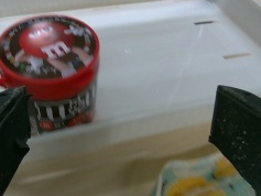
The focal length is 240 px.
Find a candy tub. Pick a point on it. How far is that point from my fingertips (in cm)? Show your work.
Where the fingertips would meet: at (122, 97), depth ≈ 11.4 cm
Candy tub: at (46, 66), depth ≈ 13.4 cm
Forward = object depth − fingertip depth = 13.4 − 11.4 = 2.0 cm
Right of the fingertips ≈ -4.1 cm
Down from the fingertips ≈ -1.6 cm
Distance = √(forward² + right² + down²) = √(2.0² + (-4.1)² + (-1.6)²) = 4.8 cm
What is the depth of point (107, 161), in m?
0.215
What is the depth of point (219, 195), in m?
0.179
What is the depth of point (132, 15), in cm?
30.4
